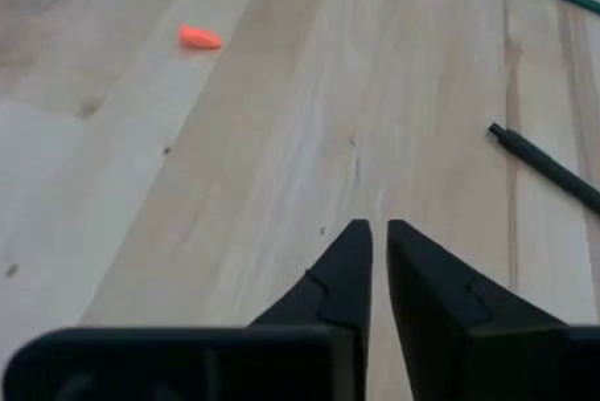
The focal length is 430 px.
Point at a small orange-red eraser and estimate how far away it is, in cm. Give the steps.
Pixel: (197, 37)
Edges: (180, 35), (221, 40)
Size in the image = √((221 − 180)² + (40 − 35)²) = 41 px
True size ≈ 2.4 cm
Depth = focal length × true size / size in the image = 430 × 2.4 / 41 = 25.2 cm
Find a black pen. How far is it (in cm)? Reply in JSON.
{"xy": [517, 144], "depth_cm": 25.7}
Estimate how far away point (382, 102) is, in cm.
26.7
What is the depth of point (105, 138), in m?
0.22
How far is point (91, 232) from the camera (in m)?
0.20
